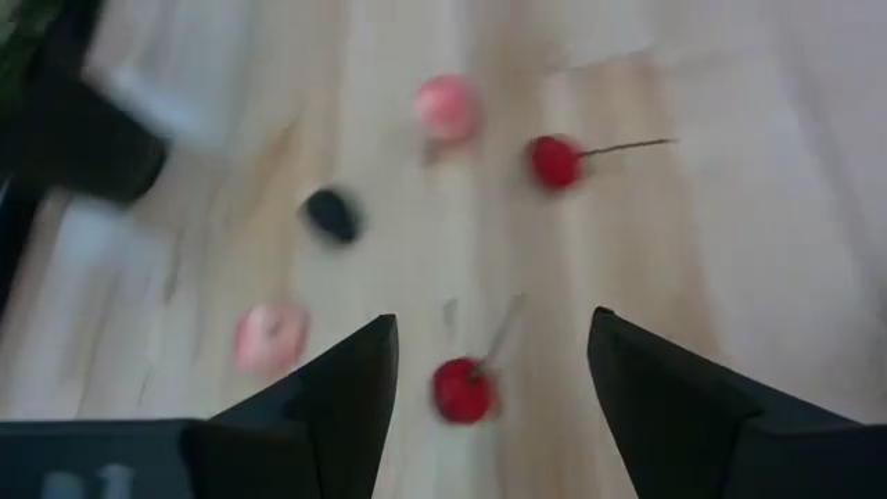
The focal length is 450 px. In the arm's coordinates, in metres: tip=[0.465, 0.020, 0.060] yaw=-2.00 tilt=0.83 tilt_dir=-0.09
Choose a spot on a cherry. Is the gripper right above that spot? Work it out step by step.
Cherry: at (462, 388)
Going straight down, the gripper lands at: (538, 375)
Offset right in the picture ≈ -0.025 m
Offset up in the picture ≈ -0.006 m
Picture right, in the arm's axes = (cos(yaw), sin(yaw)) = (cos(-2.00), sin(-2.00)) = (-0.416, -0.909)
Picture up, in the arm's axes = (-sin(yaw), cos(yaw)) = (0.909, -0.416)
Move = offset right · picture right + offset up · picture up = -0.025 · (-0.416, -0.909) + (-0.006) · (0.909, -0.416) = (0.005, 0.025) m
Target = tip + move = (0.465, 0.020) + (0.005, 0.025) = (0.470, 0.045) m
Length of the move = √(0.005² + 0.025²) = 0.025 m
Lined up (within 0.02 m)? 0.025 ≥ 0.02, so no
